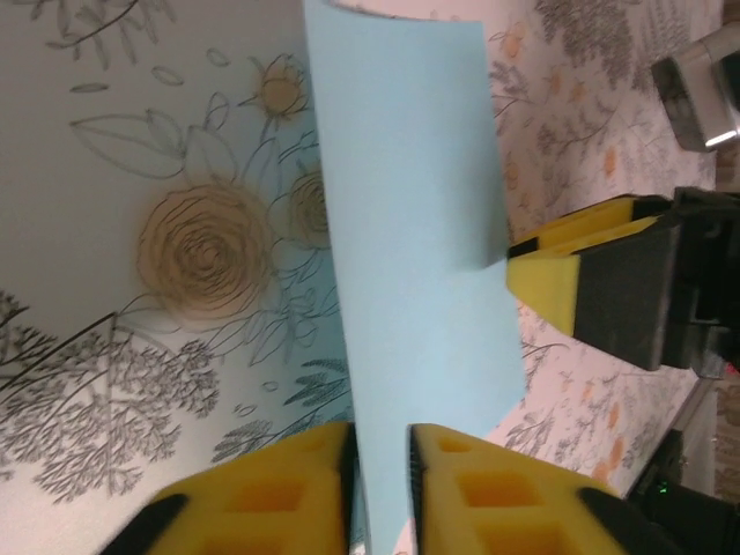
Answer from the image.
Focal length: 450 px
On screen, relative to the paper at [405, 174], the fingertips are lower.
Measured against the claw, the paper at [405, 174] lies right.
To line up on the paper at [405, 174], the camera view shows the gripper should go up.
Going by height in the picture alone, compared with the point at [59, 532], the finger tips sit higher.
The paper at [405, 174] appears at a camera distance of 18 centimeters.
